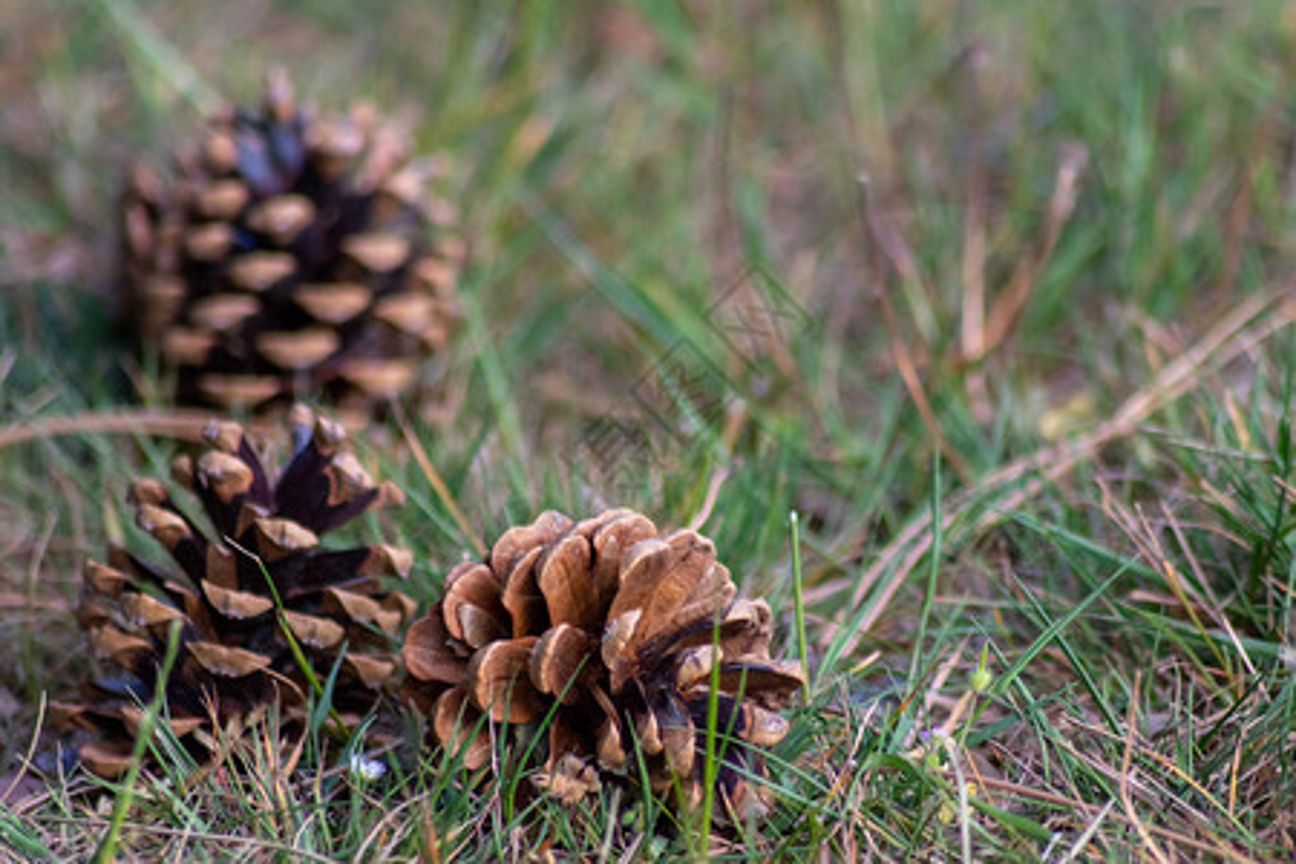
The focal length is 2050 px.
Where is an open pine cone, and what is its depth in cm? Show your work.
Location: (606, 658)
Edges: (419, 620), (790, 698)
Size in the image = √((790 - 419)² + (698 - 620)²) = 379 px
Real size ≈ 5.5 cm
Depth = focal length × real size / size in the image = 2050 × 5.5 / 379 = 29.7 cm
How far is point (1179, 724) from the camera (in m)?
0.307
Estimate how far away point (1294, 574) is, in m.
0.318
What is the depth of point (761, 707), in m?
0.299
